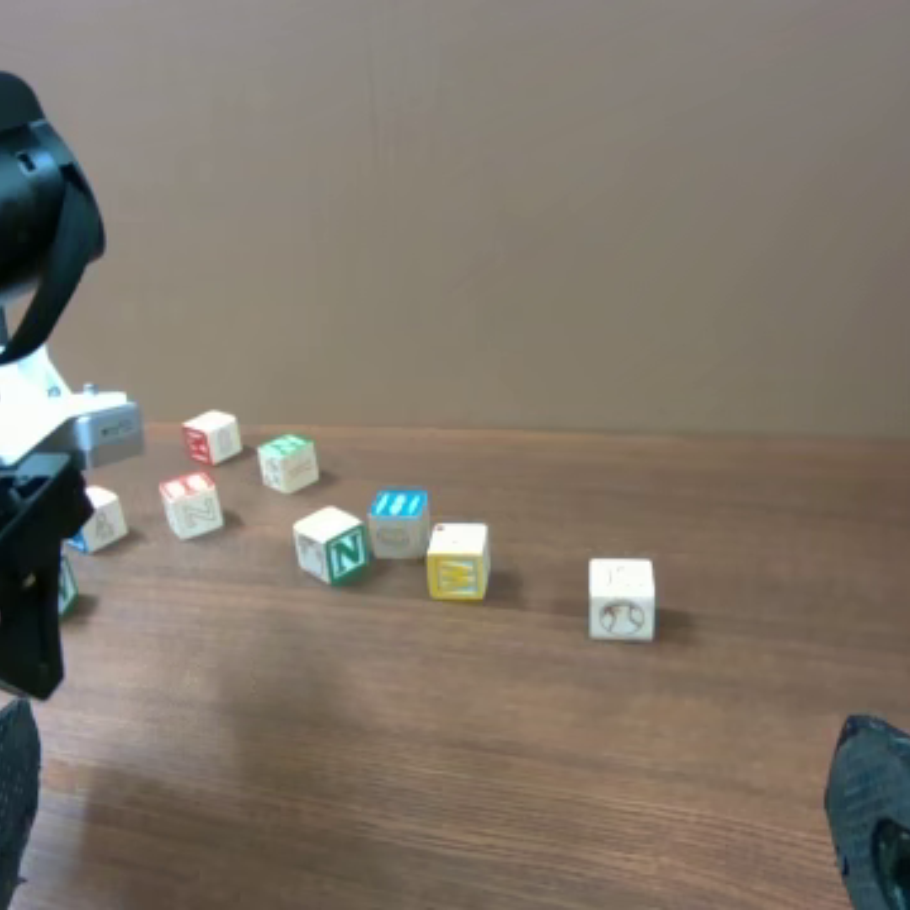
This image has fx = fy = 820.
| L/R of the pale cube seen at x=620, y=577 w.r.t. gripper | right |
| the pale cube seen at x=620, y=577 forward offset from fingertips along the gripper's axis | 266 mm |
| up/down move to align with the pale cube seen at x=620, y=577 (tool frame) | down by 149 mm |
